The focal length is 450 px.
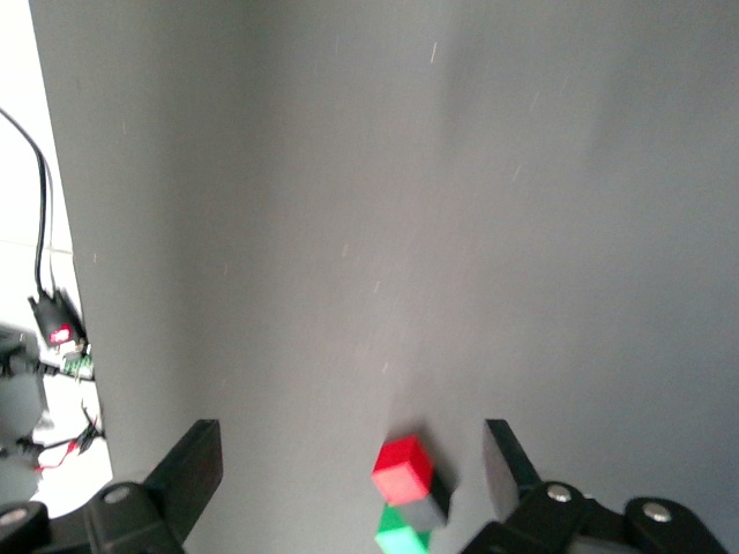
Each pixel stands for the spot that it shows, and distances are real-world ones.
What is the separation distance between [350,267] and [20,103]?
0.31m

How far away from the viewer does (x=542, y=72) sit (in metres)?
0.27

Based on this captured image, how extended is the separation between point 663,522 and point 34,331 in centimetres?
55.2

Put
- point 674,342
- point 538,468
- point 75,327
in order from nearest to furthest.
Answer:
point 674,342 → point 538,468 → point 75,327

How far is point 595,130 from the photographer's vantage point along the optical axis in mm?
272

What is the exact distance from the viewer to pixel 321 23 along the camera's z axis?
0.944 ft

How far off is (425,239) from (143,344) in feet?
0.94

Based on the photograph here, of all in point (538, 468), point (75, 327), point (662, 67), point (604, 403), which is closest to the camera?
point (662, 67)

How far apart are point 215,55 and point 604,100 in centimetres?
25.8

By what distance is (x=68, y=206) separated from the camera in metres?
0.39

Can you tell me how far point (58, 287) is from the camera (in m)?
0.44

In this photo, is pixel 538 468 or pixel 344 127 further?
pixel 538 468

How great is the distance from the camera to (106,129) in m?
0.35

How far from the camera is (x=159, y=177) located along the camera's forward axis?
35.5 centimetres

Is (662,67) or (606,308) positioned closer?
(662,67)

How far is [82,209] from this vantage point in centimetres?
38.4

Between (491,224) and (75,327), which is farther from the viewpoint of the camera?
(75,327)

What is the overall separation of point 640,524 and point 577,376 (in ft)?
0.84

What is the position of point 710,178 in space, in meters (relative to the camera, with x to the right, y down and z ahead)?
(0.203, -0.060, 0.266)

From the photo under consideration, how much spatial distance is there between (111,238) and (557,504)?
0.40 m

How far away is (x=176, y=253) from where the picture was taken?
376mm

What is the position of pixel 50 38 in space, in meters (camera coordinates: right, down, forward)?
(-0.245, -0.183, 0.337)

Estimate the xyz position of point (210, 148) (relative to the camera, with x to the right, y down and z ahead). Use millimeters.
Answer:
(-122, -99, 336)
